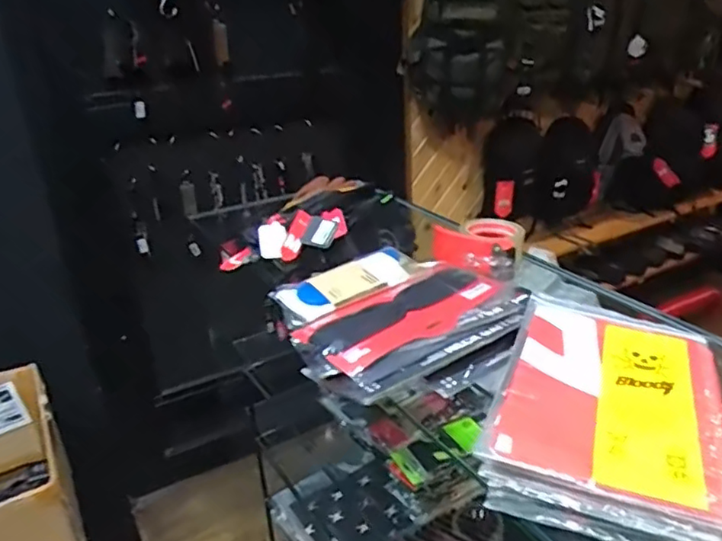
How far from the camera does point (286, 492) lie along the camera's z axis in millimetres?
1338

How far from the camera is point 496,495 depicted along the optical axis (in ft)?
1.67

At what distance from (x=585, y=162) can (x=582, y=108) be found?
19.9cm

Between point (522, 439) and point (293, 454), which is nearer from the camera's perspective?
point (522, 439)

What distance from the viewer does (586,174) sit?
2.30 metres

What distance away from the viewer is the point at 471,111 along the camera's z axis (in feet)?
6.16

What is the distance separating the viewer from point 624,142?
2324 millimetres

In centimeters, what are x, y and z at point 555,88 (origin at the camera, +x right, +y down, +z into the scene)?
(67.4, -63.2, 208.5)

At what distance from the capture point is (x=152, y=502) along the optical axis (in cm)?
203.9

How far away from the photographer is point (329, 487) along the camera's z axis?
131.7 centimetres

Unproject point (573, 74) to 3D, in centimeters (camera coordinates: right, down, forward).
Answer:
(73.4, -67.6, 207.1)

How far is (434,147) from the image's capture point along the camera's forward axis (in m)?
2.05

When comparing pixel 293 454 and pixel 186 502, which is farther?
pixel 186 502

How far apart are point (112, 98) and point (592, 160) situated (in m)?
1.69

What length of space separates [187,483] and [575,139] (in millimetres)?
1824

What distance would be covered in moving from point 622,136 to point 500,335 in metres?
1.89

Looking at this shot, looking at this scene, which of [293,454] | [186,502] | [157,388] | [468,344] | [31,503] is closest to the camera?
[468,344]

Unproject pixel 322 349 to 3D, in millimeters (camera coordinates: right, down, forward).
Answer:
(-43, 88, 684)

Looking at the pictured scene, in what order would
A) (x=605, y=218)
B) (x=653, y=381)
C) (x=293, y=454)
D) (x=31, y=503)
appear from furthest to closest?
(x=605, y=218) → (x=293, y=454) → (x=31, y=503) → (x=653, y=381)

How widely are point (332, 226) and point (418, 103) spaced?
1099mm

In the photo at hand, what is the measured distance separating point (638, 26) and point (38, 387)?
2120mm

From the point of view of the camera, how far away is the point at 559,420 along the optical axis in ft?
1.78

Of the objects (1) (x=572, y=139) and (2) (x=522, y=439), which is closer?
(2) (x=522, y=439)
